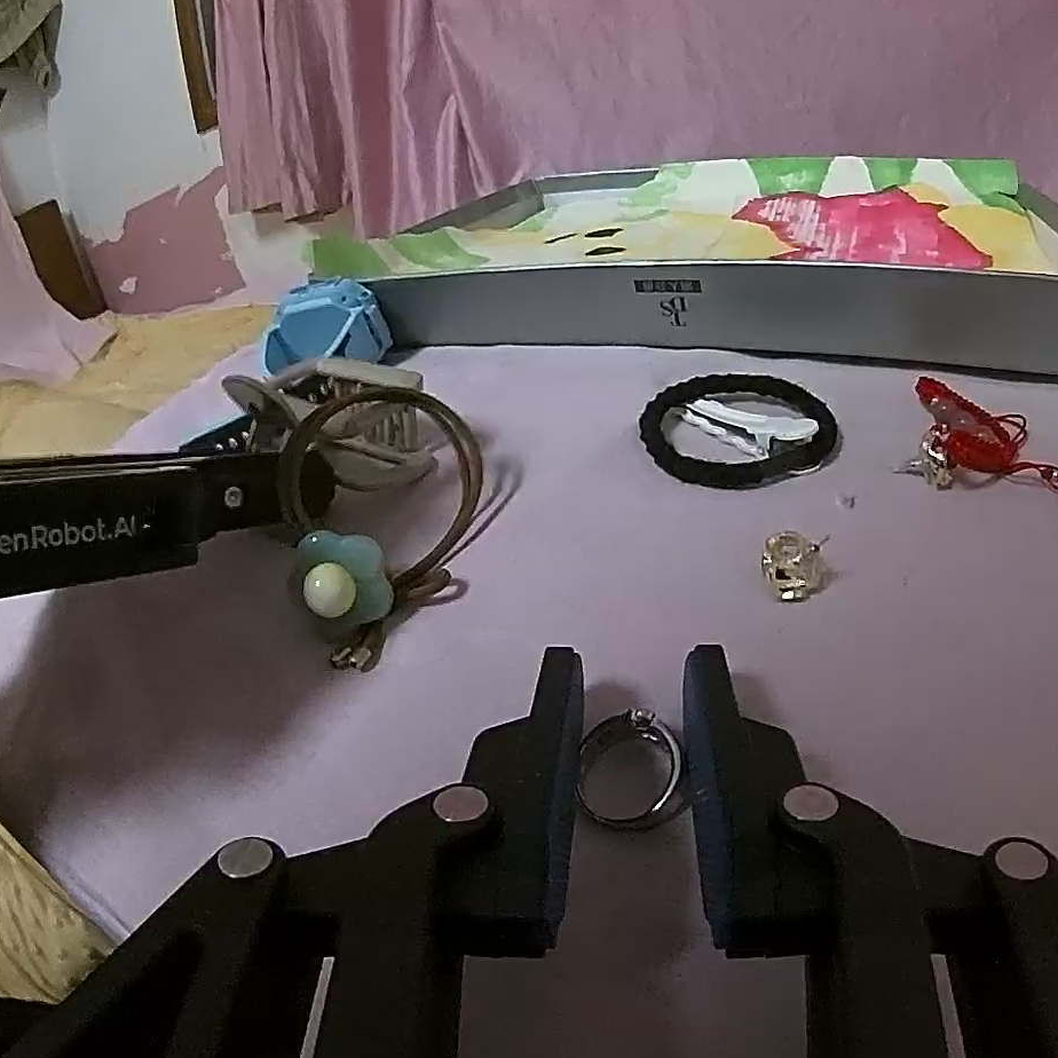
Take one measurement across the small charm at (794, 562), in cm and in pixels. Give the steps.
Actual size ≈ 1.5 cm
Edges: (794, 531), (794, 601)
Size in the image = 601 - 531 = 70 px
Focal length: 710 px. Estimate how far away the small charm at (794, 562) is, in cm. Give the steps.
Depth = focal length * actual size / size in the image = 710 * 1.5 / 70 = 15.2 cm
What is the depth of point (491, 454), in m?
0.211
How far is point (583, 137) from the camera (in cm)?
97.6
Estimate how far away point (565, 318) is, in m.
0.256
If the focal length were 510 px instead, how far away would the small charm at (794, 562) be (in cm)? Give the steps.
Depth = focal length * actual size / size in the image = 510 * 1.5 / 70 = 10.9 cm
